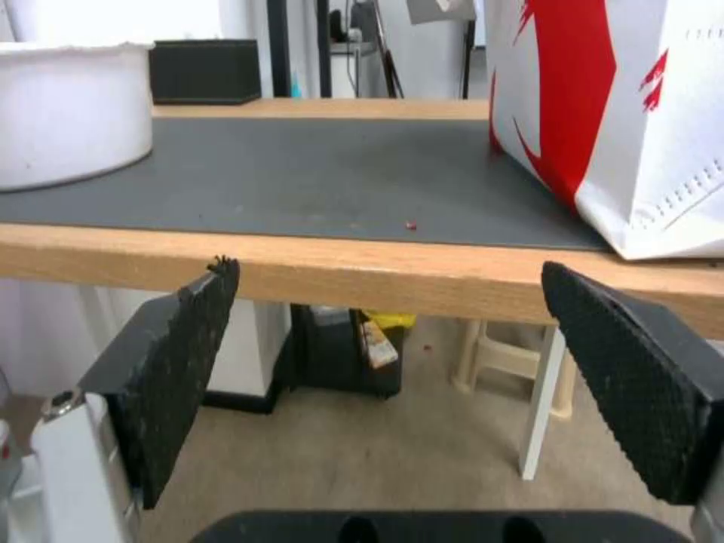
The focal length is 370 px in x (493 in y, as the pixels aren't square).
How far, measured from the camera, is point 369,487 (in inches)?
40.07

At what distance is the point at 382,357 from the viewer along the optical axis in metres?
1.253

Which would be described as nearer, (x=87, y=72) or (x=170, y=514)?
(x=87, y=72)

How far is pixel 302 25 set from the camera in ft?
4.055

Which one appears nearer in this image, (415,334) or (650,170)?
(650,170)

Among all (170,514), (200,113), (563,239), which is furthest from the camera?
(170,514)

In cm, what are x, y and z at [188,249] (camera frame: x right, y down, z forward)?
(-13.1, -1.1, 27.2)

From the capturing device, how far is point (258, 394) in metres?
1.201

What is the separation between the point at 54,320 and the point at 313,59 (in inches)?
43.88

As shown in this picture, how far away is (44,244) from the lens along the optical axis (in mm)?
286

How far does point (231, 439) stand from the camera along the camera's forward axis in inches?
45.05

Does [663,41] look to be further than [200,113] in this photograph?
No

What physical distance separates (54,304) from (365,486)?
1064 mm

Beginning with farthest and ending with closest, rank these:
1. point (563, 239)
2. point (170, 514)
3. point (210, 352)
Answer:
1. point (170, 514)
2. point (563, 239)
3. point (210, 352)

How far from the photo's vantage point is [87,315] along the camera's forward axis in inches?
45.30

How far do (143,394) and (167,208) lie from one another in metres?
0.290

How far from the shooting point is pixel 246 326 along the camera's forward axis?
111.7 cm

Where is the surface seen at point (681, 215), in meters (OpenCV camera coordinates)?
(0.196, -0.025, 0.227)

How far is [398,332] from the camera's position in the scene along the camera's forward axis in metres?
1.441

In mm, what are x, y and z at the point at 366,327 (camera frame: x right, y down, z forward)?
(8, 160, 1335)

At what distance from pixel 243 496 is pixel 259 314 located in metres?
0.390

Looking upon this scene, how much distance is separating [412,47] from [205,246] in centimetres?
288.3

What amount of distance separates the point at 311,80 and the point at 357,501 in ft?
3.680
